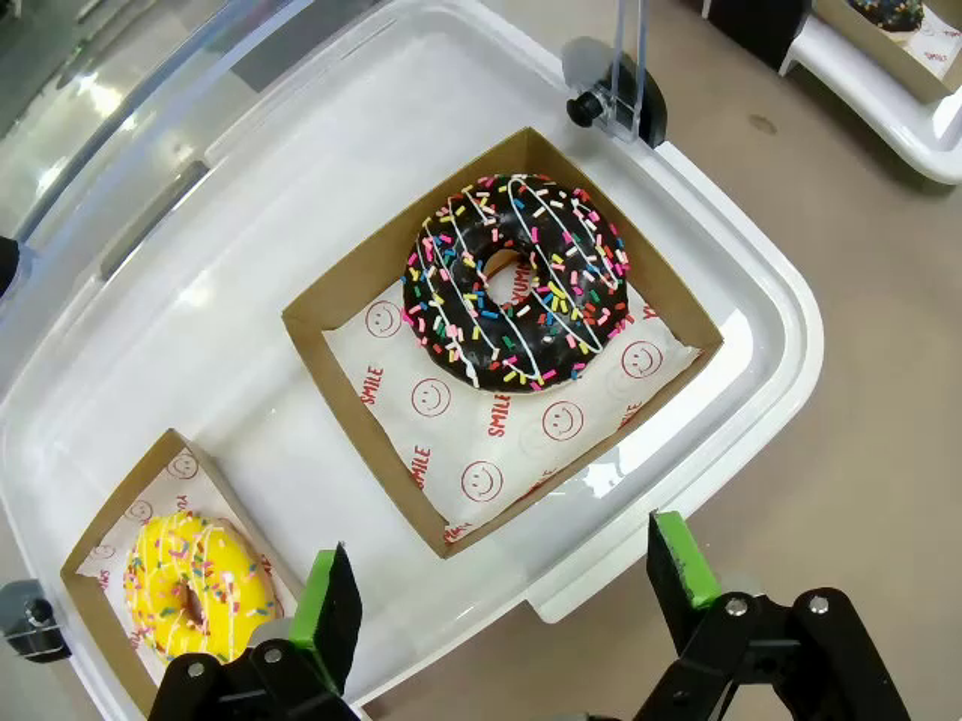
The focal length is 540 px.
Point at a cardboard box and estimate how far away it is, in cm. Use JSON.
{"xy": [372, 266], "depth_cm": 23.5}
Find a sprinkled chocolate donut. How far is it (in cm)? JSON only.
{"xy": [526, 346], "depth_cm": 20.6}
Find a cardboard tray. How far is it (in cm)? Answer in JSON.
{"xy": [92, 604], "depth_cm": 24.4}
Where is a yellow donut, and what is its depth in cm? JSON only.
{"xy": [185, 555], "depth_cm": 22.1}
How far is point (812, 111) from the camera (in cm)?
24.3
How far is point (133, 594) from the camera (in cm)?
22.5
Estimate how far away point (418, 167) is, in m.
0.262
